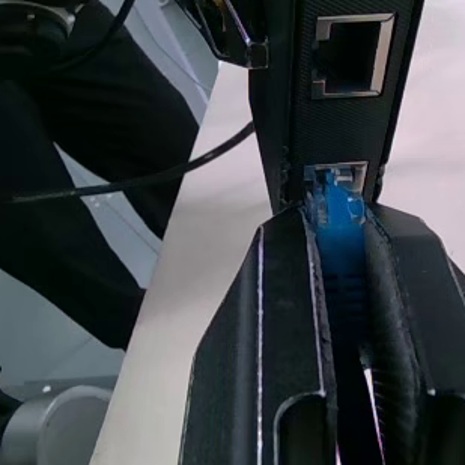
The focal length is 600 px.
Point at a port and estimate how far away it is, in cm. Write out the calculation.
Pixel: (351, 53)
Endpoints: (352, 15), (352, 97)
Apparent size = 97 − 15 = 82 px
True size ≈ 1.2 cm
Depth = focal length × true size ÷ apparent size = 600 × 1.2 ÷ 82 = 8.8 cm
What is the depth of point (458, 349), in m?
0.062
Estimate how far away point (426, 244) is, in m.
0.077
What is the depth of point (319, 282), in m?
0.073
